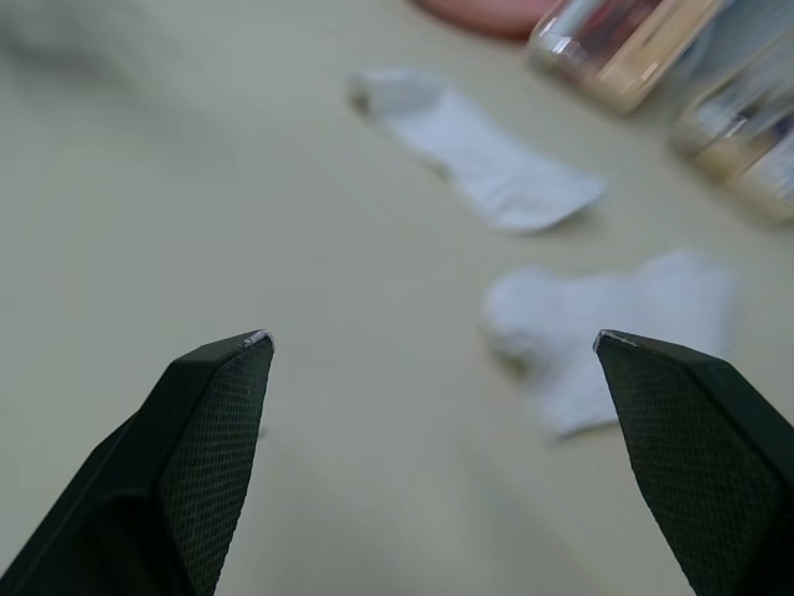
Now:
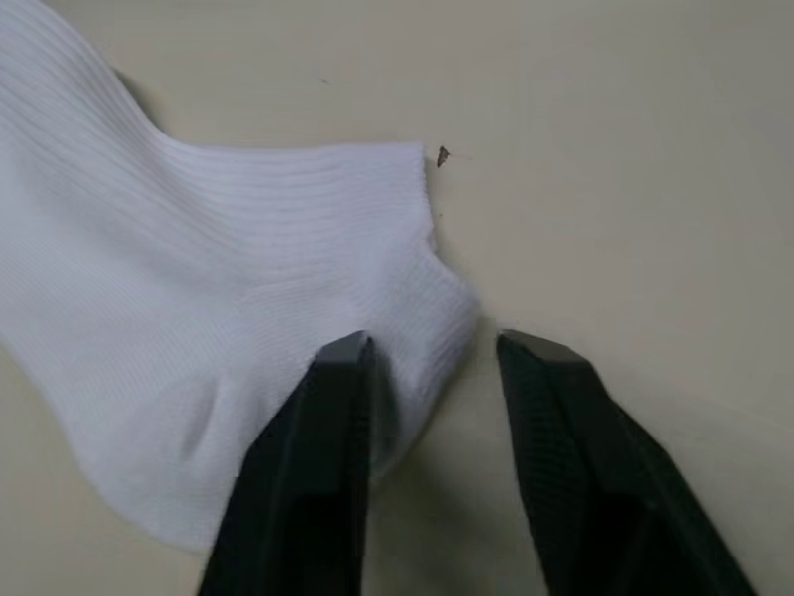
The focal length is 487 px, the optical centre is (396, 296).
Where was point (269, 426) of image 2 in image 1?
on the gripper
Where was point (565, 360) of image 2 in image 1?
on the gripper
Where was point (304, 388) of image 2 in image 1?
on the gripper
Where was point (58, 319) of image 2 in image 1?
out of view
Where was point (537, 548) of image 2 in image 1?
on the gripper
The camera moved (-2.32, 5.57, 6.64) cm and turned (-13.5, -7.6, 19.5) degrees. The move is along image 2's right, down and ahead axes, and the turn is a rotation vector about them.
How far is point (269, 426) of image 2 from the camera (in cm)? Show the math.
Match in image 1: it moves with the camera, so can't triangulate
Depth: about 6.9 cm
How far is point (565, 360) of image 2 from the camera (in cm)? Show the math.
Match in image 1: it moves with the camera, so can't triangulate
Depth: about 7.7 cm
